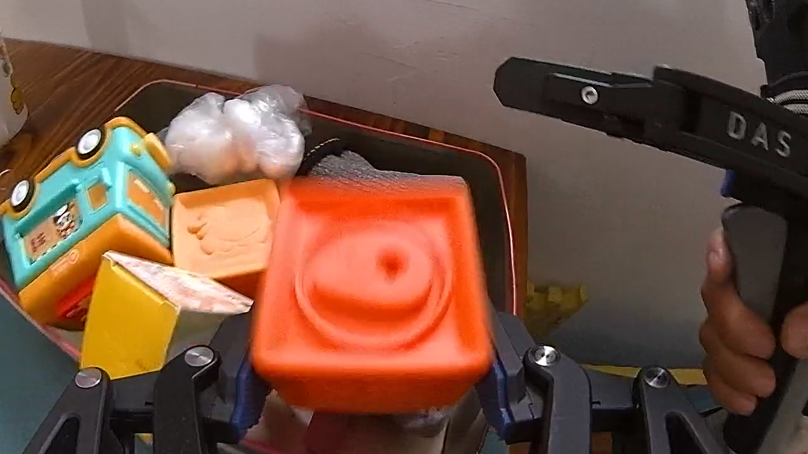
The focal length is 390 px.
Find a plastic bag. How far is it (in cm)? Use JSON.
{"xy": [216, 140], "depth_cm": 18.1}
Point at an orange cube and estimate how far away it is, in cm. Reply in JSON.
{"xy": [372, 307], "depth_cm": 7.7}
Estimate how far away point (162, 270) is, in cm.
12.0
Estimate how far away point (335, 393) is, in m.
0.082
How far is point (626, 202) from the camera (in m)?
0.325
